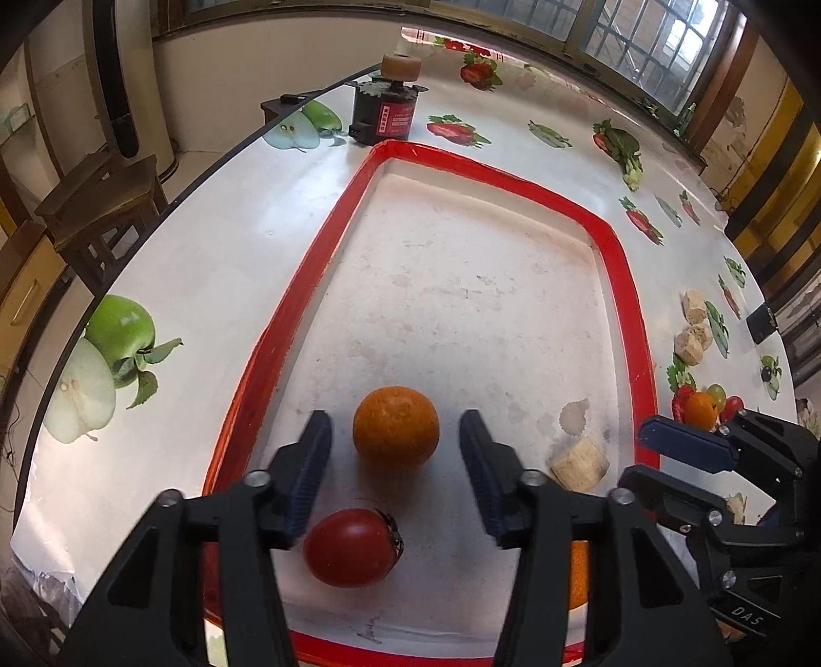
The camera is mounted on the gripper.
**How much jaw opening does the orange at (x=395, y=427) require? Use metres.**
approximately 0.033 metres

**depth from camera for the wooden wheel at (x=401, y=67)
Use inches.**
approximately 7.6 inches

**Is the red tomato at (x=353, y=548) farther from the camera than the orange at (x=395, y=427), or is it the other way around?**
the orange

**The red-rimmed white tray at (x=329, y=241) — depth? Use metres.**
approximately 0.159 metres

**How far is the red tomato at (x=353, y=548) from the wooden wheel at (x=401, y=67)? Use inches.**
approximately 12.3 inches

